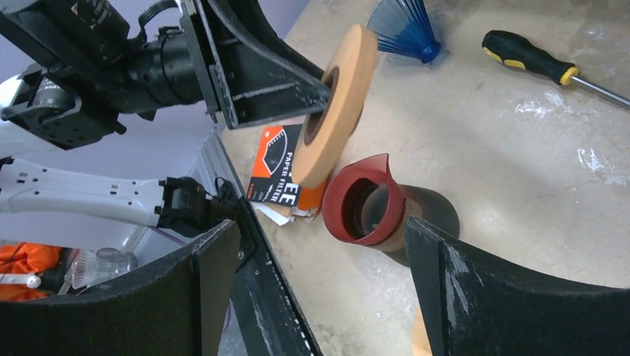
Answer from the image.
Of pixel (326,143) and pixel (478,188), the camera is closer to pixel (326,143).
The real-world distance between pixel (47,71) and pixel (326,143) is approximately 9.6 inches.
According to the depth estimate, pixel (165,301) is 2.9 inches from the camera.
